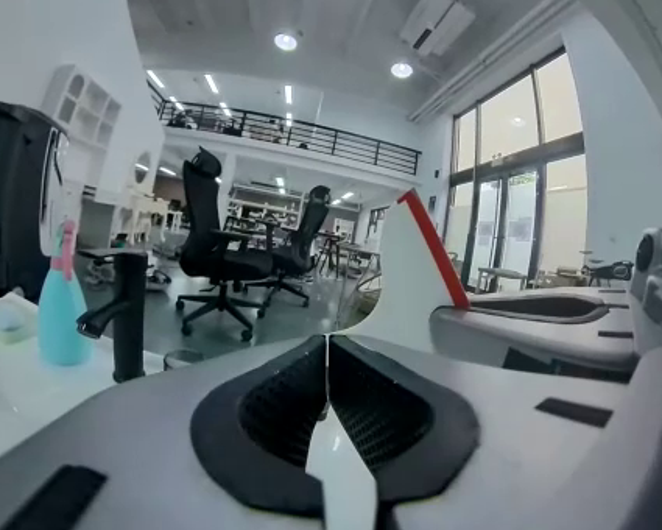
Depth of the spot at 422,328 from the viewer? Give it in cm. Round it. 14 cm from the camera.
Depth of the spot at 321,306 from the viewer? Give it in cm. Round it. 234 cm from the camera.
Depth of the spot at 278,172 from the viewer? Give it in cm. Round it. 580 cm from the camera.
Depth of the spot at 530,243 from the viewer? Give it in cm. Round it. 323 cm from the camera.
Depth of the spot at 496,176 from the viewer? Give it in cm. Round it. 391 cm from the camera.
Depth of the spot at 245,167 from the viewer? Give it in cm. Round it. 564 cm from the camera.
